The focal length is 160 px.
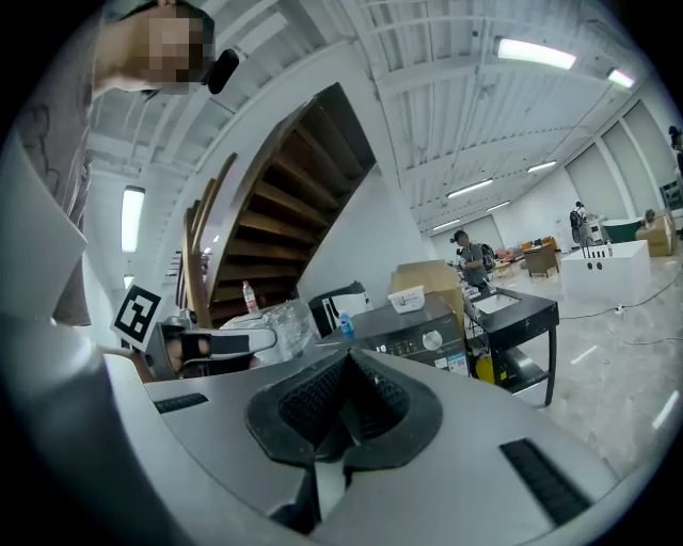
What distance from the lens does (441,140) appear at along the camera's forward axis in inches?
69.58

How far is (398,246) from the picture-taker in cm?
204.1

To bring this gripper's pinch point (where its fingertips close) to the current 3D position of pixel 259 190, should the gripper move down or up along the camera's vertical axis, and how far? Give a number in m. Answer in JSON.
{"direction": "up", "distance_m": 0.670}

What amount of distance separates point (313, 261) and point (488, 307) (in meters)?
2.08

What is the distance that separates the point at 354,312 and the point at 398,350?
107.4 cm

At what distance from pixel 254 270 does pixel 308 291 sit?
0.91 m

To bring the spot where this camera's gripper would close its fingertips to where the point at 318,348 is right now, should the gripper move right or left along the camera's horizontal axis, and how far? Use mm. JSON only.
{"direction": "left", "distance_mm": 122}

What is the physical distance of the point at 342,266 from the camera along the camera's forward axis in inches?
84.69

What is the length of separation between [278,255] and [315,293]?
0.85 m

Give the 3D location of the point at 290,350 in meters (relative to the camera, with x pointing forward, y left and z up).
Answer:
(0.894, 0.351, -0.486)

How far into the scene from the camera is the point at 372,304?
2035 mm

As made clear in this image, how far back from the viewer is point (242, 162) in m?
1.07

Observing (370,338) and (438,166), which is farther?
(438,166)

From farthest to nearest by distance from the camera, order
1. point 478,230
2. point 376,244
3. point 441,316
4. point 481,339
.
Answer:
point 478,230 > point 376,244 > point 481,339 > point 441,316

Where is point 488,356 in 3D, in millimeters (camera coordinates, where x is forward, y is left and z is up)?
(1006, -1188, -728)

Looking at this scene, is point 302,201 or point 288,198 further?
point 302,201

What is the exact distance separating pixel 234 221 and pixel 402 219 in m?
1.94

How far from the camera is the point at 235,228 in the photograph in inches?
41.87

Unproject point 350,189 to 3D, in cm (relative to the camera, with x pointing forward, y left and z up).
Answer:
(196.8, -3.1, 107.3)

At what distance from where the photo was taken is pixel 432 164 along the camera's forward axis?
226.1 cm

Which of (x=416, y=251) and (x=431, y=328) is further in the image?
(x=416, y=251)

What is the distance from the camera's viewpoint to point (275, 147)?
0.89 m

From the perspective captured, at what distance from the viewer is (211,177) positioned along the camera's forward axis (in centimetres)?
105.7

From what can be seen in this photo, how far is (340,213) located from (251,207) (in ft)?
3.92

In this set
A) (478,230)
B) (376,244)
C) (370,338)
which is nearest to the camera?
(370,338)

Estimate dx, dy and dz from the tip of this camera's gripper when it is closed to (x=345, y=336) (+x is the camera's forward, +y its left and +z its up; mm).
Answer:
(567, 6, -233)

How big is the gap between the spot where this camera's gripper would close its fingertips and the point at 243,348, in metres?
0.13
